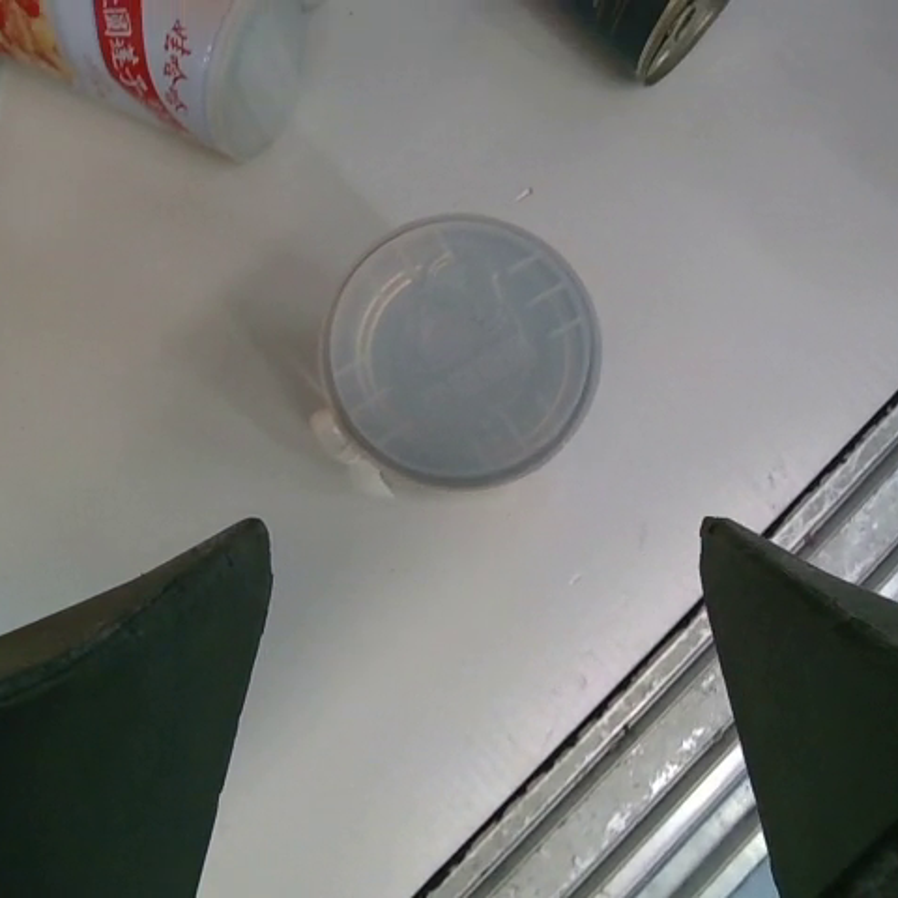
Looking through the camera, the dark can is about 27.6 centimetres away.
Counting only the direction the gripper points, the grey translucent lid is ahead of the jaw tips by 4.6 centimetres.
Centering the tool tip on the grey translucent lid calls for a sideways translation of 0.5 centimetres left.
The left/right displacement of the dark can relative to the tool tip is 6.4 centimetres right.
